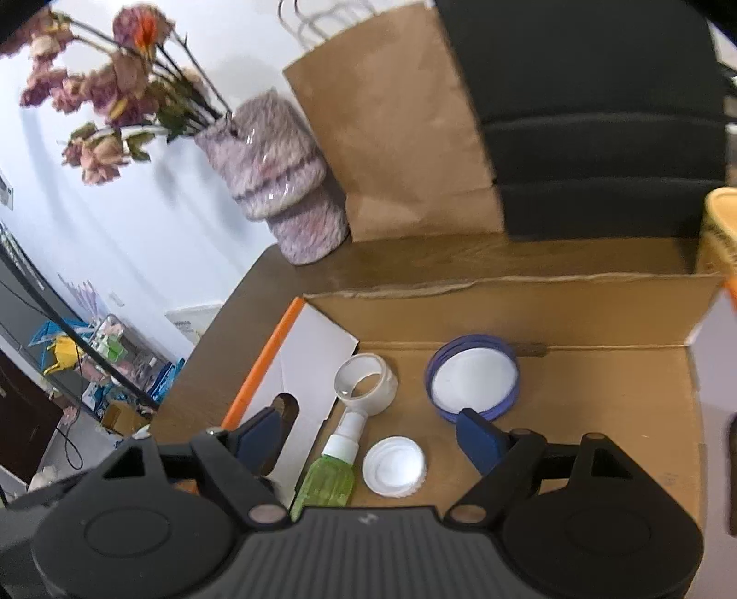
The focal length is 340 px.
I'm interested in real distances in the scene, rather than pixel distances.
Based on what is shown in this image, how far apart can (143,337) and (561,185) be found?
1820 mm

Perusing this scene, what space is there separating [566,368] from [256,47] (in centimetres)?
51.2

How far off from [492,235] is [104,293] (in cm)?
165.1

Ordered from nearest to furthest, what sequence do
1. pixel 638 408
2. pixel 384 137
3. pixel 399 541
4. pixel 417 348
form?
pixel 399 541 < pixel 638 408 < pixel 417 348 < pixel 384 137

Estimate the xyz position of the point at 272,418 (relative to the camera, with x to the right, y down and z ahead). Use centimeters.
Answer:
(-3.6, 3.2, 12.2)

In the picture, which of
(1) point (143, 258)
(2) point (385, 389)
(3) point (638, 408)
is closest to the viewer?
(3) point (638, 408)

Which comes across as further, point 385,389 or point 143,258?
point 143,258

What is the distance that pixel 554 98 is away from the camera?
8.03 inches

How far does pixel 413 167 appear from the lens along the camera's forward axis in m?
0.343

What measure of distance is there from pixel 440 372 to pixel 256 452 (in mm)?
167

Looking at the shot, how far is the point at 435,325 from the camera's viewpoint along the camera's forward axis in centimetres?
25.7

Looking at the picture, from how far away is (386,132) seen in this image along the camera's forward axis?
0.327 meters

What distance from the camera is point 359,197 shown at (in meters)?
0.421

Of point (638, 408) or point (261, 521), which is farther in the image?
point (638, 408)

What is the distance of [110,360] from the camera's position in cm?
127.5

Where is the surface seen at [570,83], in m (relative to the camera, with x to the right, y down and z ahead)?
(0.162, -0.202, 0.186)

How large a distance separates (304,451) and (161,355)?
170.0 cm

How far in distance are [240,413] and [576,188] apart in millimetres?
342

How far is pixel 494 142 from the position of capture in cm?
26.1

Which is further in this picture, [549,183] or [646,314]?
[549,183]

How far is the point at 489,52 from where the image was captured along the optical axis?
0.645ft

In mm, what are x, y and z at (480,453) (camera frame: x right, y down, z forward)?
(38, 41, 108)

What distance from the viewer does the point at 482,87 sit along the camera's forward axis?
22.5 centimetres
